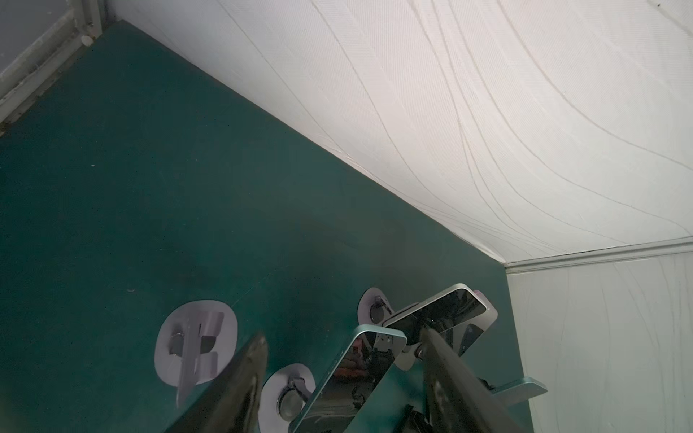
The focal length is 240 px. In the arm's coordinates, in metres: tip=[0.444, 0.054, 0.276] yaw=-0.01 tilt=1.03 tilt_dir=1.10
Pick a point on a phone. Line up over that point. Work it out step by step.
Phone: at (362, 364)
Spot straight below the gripper: (204, 330)
Gap right in the image ≈ 0.124 m
Gap up in the image ≈ -0.030 m
Image right, in the arm's axes = (cos(yaw), sin(yaw)) = (cos(-0.01), sin(-0.01)) = (1.000, -0.010)
Image up, in the arm's axes = (-sin(yaw), cos(yaw)) = (0.010, 1.000)
Move = gap right × image right + gap up × image up = 0.124 × (1.000, -0.010) + (-0.030) × (0.010, 1.000) = (0.124, -0.031) m
Target = tip + move = (0.444, 0.054) + (0.124, -0.031) = (0.568, 0.023) m
Distance to move = √(0.124² + (-0.031)²) = 0.128 m
Lined up already (within 0.02 m)? 0.128 ≥ 0.02, so no
